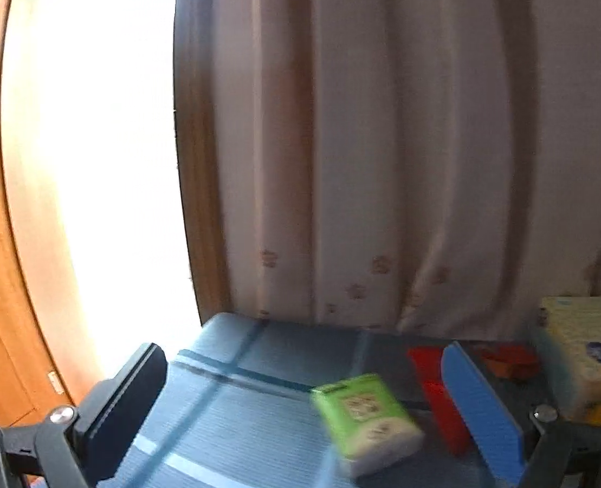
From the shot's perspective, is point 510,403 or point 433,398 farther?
point 433,398

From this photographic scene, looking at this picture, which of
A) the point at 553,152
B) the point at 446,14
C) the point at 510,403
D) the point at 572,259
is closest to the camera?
the point at 510,403

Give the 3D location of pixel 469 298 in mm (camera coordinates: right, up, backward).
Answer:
(160, -51, -284)

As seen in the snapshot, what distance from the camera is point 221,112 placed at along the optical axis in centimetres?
34.3

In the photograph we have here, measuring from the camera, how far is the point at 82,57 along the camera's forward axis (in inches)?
27.16

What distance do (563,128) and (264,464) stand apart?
1.111 feet

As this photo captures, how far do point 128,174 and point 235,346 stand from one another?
2.017 ft

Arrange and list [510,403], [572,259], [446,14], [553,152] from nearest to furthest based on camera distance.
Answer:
1. [510,403]
2. [446,14]
3. [553,152]
4. [572,259]

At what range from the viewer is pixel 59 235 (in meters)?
0.879

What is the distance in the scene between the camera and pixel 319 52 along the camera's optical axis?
0.225 m

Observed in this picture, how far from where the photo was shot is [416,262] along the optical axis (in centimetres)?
28.4

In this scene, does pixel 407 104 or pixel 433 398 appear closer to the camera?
pixel 433 398

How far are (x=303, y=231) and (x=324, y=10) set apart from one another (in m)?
0.191

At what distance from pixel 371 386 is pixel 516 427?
0.163 m

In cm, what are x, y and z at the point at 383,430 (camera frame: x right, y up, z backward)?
(4.9, -11.1, -17.1)

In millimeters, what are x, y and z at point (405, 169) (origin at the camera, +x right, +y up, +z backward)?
(89, 63, -269)

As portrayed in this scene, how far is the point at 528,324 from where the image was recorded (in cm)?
26.9

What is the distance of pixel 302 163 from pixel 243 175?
101 millimetres

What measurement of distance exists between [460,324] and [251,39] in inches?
14.23

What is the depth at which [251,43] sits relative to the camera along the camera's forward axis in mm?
298

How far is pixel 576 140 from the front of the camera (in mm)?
197

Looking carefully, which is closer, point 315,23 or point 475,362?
point 475,362

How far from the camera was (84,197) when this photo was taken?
84.5 centimetres
